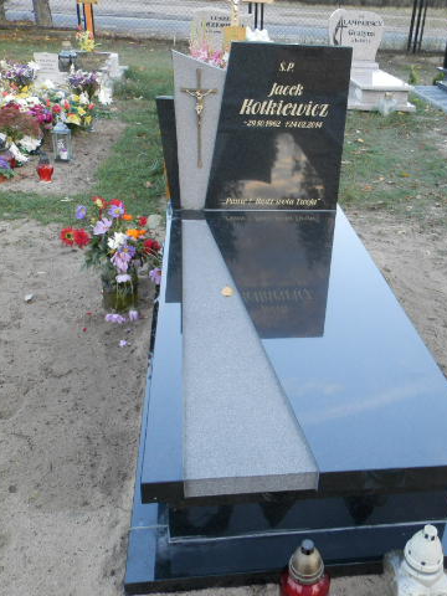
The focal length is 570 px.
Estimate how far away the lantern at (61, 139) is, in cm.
450.1
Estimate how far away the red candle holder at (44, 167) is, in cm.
387.4
